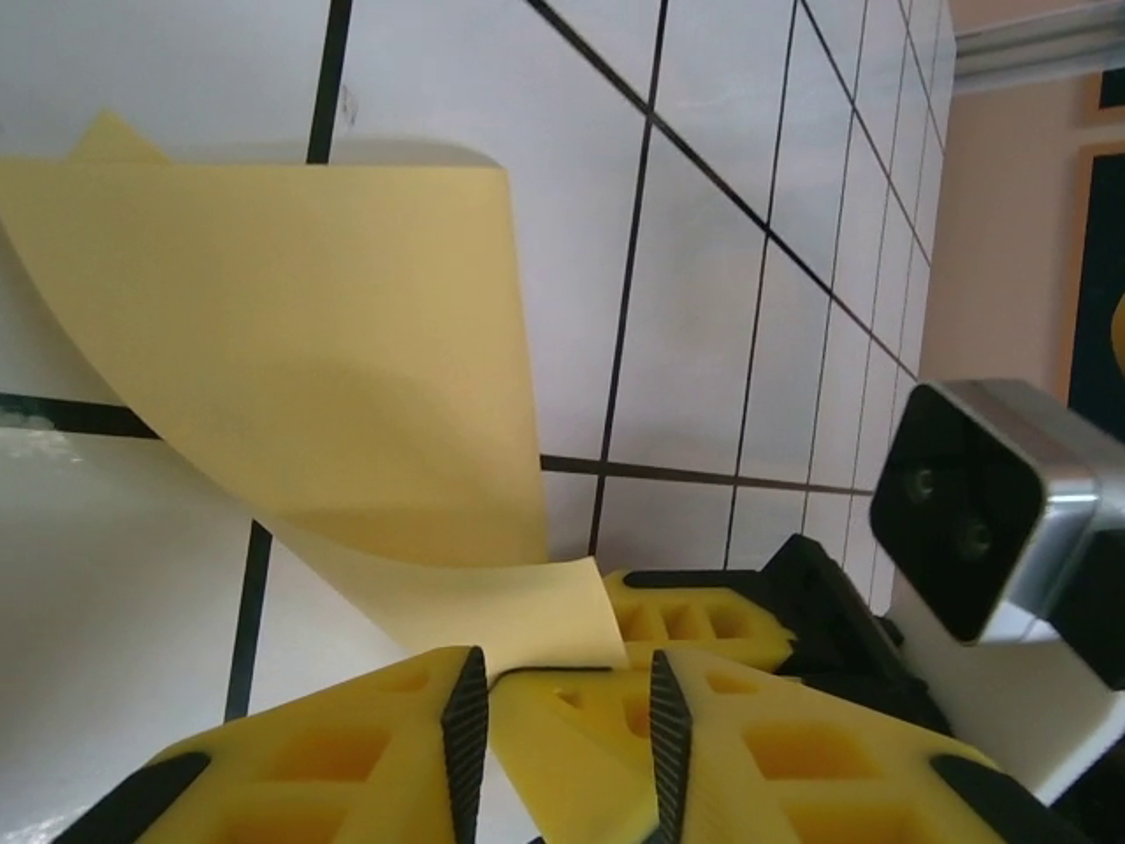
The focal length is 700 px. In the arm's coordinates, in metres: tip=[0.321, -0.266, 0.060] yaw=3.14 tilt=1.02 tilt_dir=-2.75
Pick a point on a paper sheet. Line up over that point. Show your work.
Paper sheet: pixel (310, 326)
Going straight down, the gripper lands at: (333, 601)
Offset right in the picture ≈ -0.002 m
Offset up in the picture ≈ 0.048 m
Picture right, in the arm's axes = (cos(yaw), sin(yaw)) = (cos(3.14), sin(3.14)) = (-1.000, 0.002)
Picture up, in the arm's axes = (-sin(yaw), cos(yaw)) = (-0.002, -1.000)
Move = offset right × picture right + offset up × picture up = -0.002 × (-1.000, 0.002) + 0.048 × (-0.002, -1.000) = (0.002, -0.048) m
New position = tip + move = (0.321, -0.266) + (0.002, -0.048) = (0.323, -0.314) m
Length of the move = √(0.002² + (-0.048)²) = 0.048 m
Already lined up (within 0.02 m)? 0.048 ≥ 0.02, so no
